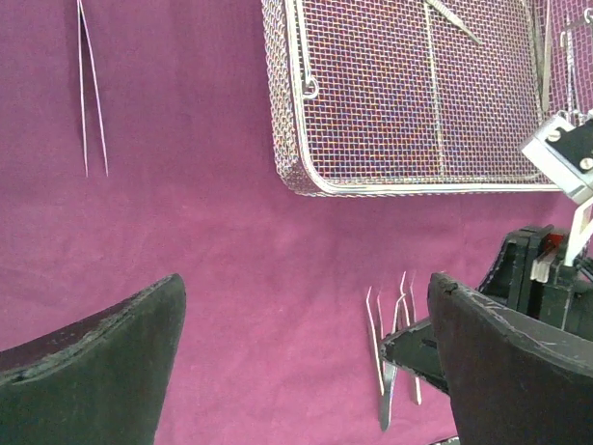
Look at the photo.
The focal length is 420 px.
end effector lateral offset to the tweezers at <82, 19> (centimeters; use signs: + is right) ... -15
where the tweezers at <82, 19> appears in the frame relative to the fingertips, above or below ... above
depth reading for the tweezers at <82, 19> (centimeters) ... 27
